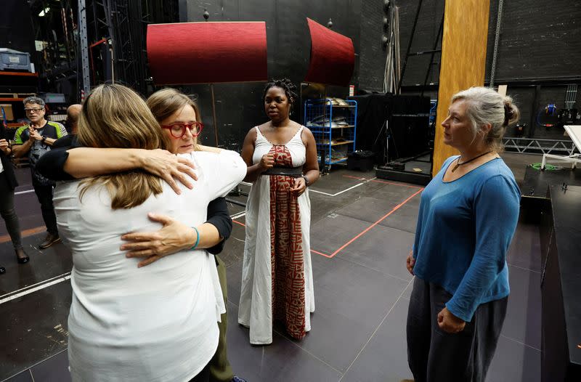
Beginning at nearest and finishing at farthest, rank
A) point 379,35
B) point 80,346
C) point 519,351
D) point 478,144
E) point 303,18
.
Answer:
point 80,346 < point 478,144 < point 519,351 < point 303,18 < point 379,35

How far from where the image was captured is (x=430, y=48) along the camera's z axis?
12.2m

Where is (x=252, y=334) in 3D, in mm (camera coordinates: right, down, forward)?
(-249, 938, 2035)

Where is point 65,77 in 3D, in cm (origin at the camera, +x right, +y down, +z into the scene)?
(-653, -330, 905)

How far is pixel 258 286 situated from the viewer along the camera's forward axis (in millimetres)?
1960

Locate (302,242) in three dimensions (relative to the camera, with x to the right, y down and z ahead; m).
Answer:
(0.08, 0.33, 2.00)

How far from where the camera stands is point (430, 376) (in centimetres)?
128

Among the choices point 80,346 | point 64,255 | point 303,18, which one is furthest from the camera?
point 303,18

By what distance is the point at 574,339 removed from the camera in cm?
124

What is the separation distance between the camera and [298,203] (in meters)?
1.92

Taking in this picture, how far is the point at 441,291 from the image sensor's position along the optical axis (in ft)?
4.18

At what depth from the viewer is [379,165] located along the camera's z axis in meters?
8.23

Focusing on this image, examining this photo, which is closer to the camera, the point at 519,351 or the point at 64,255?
the point at 519,351

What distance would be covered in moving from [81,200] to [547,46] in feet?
44.8

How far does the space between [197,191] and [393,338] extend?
6.15 ft

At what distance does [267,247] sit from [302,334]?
26.7 inches

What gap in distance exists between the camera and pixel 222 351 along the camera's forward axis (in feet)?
5.10

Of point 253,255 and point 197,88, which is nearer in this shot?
point 253,255

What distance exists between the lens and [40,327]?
226cm

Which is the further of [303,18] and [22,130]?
[303,18]

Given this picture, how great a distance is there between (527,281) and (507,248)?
7.43 ft

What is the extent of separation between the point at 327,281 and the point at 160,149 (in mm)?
2283

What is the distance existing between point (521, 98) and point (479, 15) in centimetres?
827
